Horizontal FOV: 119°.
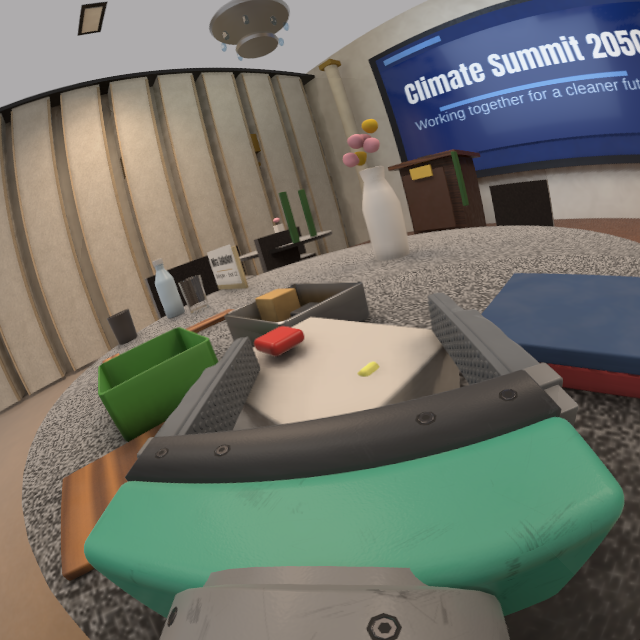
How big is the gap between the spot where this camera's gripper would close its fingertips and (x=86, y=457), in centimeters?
29.5

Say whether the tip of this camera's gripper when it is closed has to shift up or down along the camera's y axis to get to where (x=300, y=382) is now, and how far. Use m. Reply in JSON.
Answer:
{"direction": "down", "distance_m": 0.026}

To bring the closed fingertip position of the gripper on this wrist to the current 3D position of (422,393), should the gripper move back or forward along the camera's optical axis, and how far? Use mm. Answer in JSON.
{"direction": "back", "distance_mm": 34}

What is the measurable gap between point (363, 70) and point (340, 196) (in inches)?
123.82

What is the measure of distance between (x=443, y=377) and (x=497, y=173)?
5.503m

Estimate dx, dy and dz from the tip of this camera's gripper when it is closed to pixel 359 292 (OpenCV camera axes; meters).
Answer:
(0.038, -0.044, 0.207)

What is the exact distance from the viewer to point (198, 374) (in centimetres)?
29.3

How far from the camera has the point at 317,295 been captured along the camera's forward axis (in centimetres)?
47.9

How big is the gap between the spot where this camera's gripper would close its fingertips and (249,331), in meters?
0.224

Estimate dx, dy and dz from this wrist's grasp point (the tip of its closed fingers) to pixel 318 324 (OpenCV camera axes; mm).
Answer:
(-14, -5, 67)

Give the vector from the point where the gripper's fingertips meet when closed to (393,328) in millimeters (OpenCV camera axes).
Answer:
(37, -3, 18)

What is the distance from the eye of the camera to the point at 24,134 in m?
2.535

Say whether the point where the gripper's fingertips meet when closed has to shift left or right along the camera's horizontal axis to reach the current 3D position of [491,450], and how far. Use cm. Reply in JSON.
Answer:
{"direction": "right", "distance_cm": 2.0}

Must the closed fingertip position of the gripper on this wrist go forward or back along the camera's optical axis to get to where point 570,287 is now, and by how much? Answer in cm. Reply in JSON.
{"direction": "forward", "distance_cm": 5.2}

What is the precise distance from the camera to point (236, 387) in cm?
15.4

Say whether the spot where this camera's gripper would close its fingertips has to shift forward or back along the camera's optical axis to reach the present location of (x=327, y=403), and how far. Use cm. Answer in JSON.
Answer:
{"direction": "back", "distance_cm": 4.4}

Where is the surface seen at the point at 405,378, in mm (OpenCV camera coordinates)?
(41, 28, 143)

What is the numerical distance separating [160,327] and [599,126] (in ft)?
18.153

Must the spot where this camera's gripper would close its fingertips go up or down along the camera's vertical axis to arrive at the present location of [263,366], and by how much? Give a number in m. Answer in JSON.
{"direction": "down", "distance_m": 0.022}

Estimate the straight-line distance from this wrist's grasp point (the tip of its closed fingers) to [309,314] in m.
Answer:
0.159
